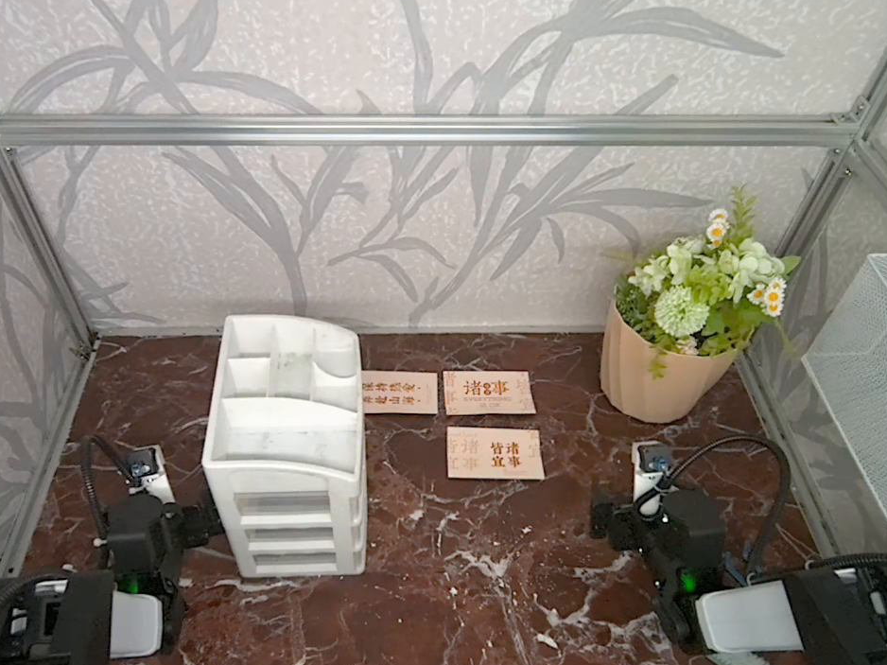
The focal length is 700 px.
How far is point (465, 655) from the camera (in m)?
0.878
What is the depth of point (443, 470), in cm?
105.0
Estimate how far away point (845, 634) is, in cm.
48.6
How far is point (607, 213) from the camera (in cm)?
109.7
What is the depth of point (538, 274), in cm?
119.2
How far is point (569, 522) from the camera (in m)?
0.993
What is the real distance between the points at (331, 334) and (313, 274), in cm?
31.1
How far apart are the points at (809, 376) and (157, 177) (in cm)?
95.2
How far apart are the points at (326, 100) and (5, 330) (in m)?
0.584
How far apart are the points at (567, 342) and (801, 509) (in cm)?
43.6
